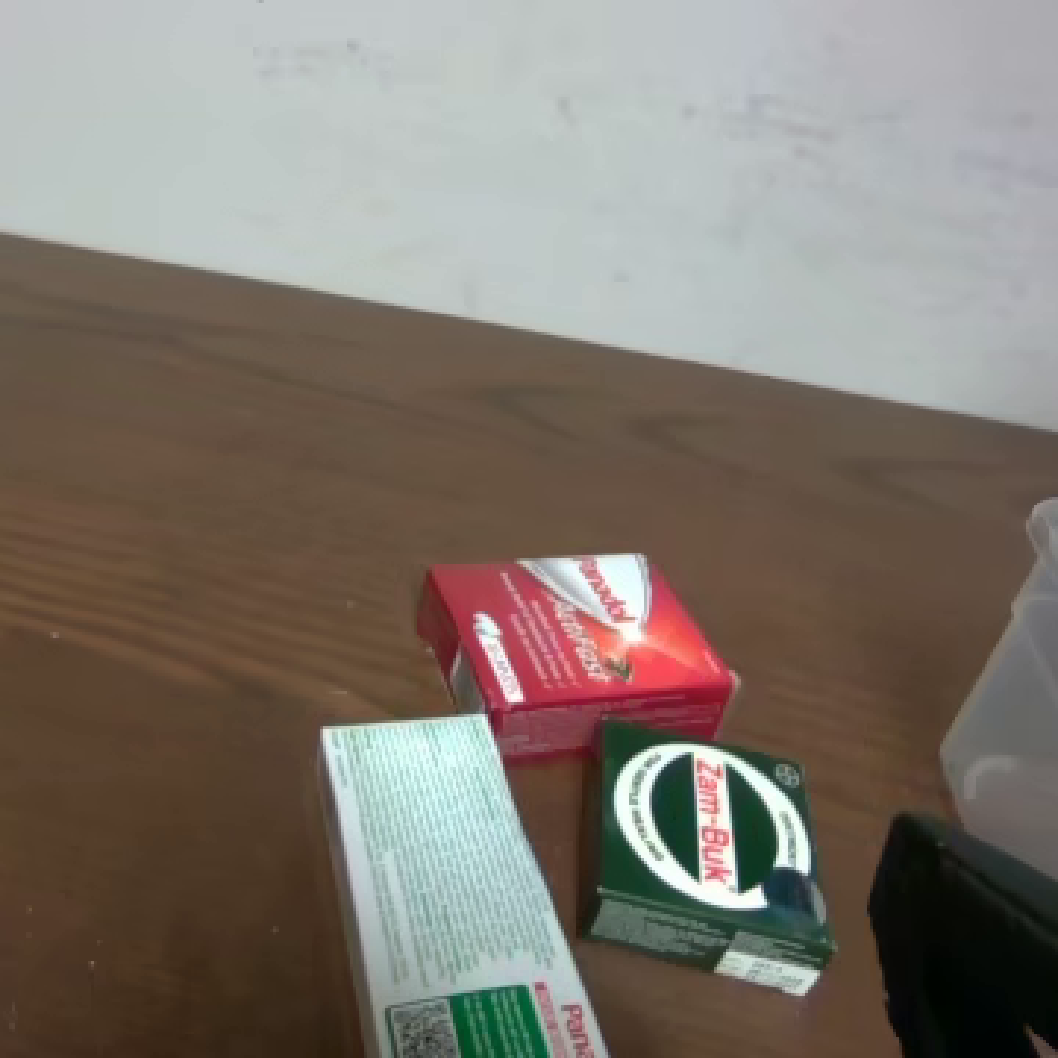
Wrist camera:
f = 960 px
In this picture, how far from the camera is the green box located at (703, 894)? In cm, please.
Answer: 25.2 cm.
Tell me if the green box located at (703, 894) would slide into a 3 cm opening without touching the sides.
Answer: No.
Tell me the distance from the camera to the red box located at (565, 645). In cm, please.
Answer: 32.5 cm.
Estimate the red box located at (565, 645)'s real width, not how big it looks in the image. In cm, please.
Answer: 9.3 cm.
